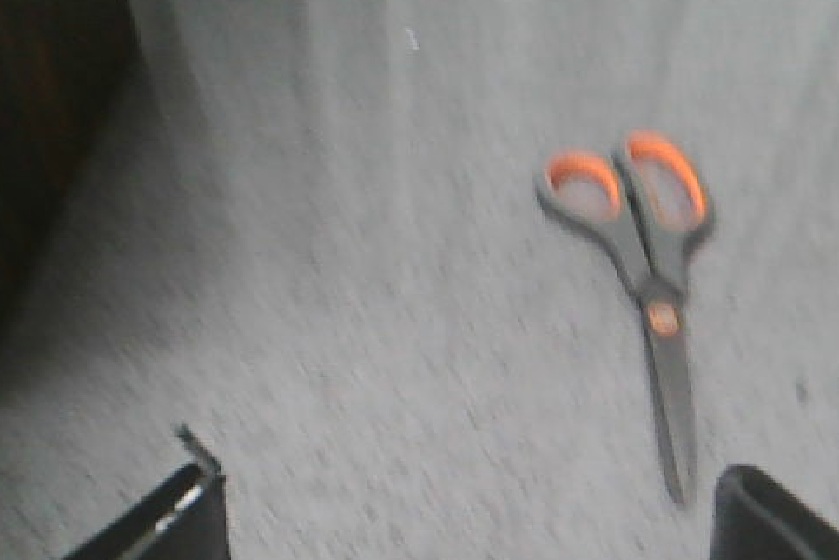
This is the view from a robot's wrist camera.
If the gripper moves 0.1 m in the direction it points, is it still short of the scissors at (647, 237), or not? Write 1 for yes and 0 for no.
1
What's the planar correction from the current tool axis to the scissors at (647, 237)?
Move 75 mm to the right and 38 mm down.
